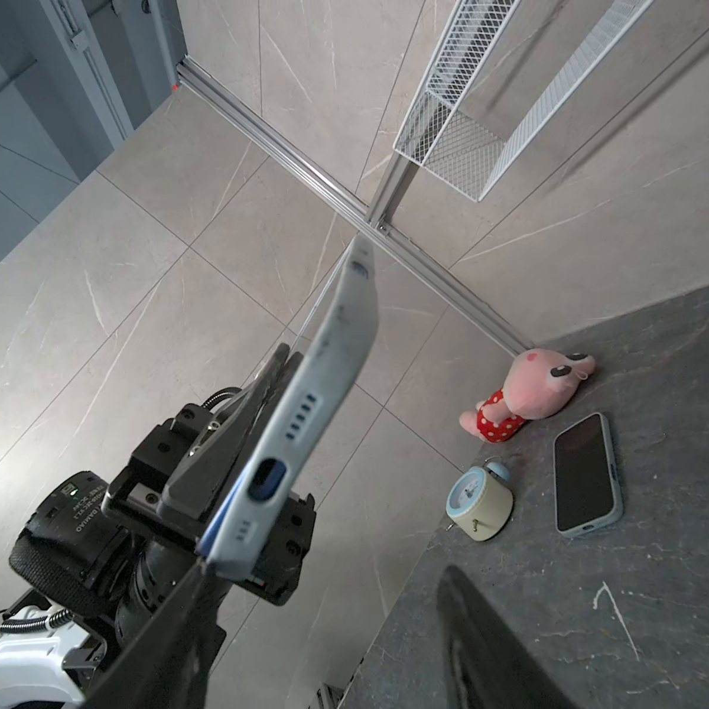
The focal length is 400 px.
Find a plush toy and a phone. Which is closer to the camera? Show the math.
Plush toy: pixel (546, 375), depth ≈ 56.3 cm
Phone: pixel (585, 478), depth ≈ 45.4 cm
Depths: 45.4 < 56.3
Closer to the camera: phone
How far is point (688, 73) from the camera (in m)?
0.38
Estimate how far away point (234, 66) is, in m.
0.78
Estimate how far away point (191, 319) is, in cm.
78.5
